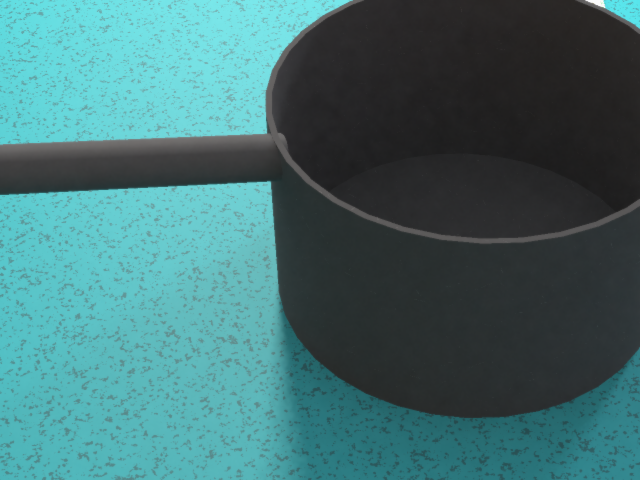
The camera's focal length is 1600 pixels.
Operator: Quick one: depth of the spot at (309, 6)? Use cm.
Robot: About 100.6 cm.
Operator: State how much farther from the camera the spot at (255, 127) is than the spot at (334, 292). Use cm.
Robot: The spot at (255, 127) is 18.3 cm farther back.
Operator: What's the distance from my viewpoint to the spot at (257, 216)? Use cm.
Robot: Somewhere near 86.0 cm.
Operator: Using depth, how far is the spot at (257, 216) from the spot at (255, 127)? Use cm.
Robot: It comes to 7.7 cm.
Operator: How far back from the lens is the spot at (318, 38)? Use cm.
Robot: Its depth is about 79.8 cm.
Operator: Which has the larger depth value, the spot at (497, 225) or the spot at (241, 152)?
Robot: It's the spot at (497, 225).
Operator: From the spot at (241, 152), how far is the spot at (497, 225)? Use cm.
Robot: About 18.5 cm, straight-line.
